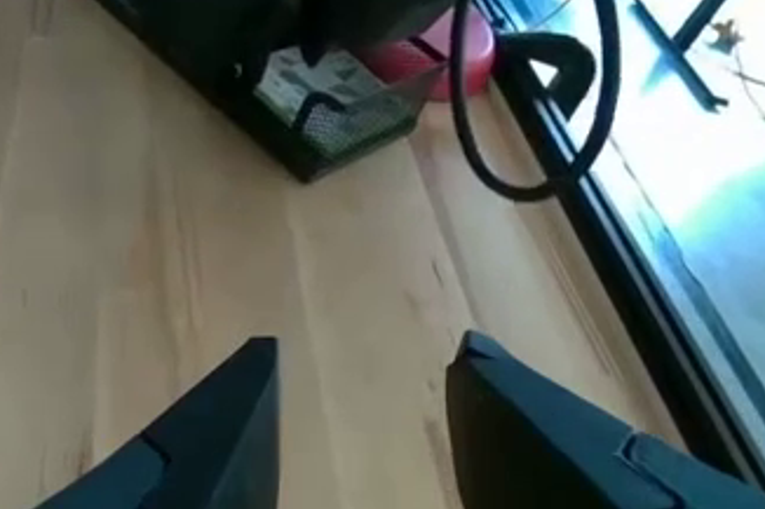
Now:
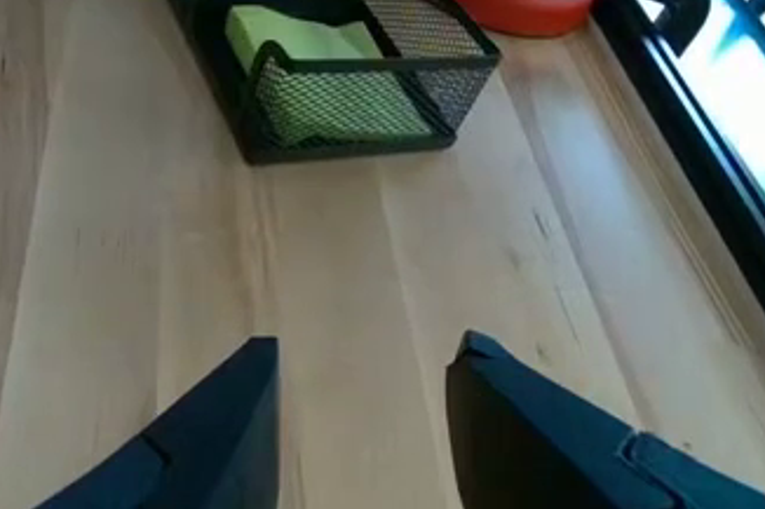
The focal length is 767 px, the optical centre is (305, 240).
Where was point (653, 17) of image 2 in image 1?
[546, 80]
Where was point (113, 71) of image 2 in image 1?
[56, 145]
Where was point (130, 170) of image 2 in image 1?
[71, 234]
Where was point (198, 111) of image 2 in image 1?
[132, 179]
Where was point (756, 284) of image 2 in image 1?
[626, 319]
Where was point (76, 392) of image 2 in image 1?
[23, 432]
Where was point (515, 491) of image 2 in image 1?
on the gripper
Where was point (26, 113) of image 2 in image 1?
out of view
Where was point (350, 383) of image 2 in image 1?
hidden
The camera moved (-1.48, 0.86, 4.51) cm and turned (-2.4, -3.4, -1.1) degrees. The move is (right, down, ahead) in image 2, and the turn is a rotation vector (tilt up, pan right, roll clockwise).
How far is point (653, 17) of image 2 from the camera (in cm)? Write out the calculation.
In image 1: (546, 80)
Lens distortion: small
With the camera's turn undone = (546, 80) rotated by (2.4, 3.4, 1.1) degrees = (603, 48)
Parallax in x = 603 - 653 = -50 px
Pixels from centre = 603 - 305 = 298 px
Depth = (focal length * move right - pixels from centre * move ahead) / parallax = (767 * (-1.48) - 298 * 4.51) / (-50) = (-1135.16 - 1343.98) / (-50) = -2479.14 / (-50) = 49.6 cm
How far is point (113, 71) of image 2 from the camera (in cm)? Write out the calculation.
In image 1: (56, 145)
Lens distortion: small
With the camera's turn undone = (56, 145) rotated by (2.4, 3.4, 1.1) degrees = (106, 110)
Parallax in y = 110 - 71 = 39 px
Pixels from centre = 110 - 240 = -130 px
Depth = (focal length * move down - pixels from centre * move ahead) / parallax = (767 * 0.86 - (-130) * 4.51) / 39 = (659.62 - (-586.3)) / 39 = 1245.92 / 39 = 31.9 cm
